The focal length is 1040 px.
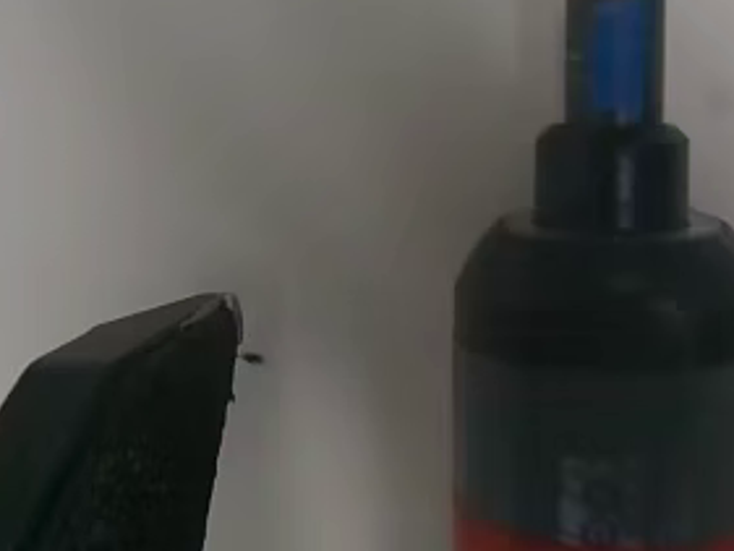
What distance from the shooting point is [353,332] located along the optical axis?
0.402ft

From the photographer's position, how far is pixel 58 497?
6.8cm

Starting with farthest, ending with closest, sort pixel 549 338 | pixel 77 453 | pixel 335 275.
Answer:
1. pixel 335 275
2. pixel 549 338
3. pixel 77 453

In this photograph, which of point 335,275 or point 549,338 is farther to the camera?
point 335,275

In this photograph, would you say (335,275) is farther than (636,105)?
Yes

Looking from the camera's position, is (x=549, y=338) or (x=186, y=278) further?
(x=186, y=278)

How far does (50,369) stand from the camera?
0.079 metres

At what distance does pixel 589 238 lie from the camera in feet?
0.310

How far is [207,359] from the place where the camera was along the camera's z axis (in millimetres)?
99

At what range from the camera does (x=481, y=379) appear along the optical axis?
0.323ft

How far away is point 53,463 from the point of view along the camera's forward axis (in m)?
0.070

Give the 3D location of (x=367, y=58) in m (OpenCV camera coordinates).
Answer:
(0.000, -0.025, 0.118)

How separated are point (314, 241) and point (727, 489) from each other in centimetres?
5.5

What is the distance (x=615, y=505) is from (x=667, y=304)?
0.019 m

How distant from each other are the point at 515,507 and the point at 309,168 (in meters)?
0.047

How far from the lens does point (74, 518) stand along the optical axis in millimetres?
69

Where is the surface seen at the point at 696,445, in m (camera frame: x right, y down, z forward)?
(0.030, 0.016, 0.092)

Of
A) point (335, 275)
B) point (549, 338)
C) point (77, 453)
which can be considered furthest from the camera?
point (335, 275)

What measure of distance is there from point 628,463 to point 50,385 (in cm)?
4.9

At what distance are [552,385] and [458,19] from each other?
0.045 m

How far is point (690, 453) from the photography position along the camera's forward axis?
0.092 meters

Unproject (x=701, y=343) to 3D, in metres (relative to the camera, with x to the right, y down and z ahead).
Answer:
(0.030, 0.006, 0.091)
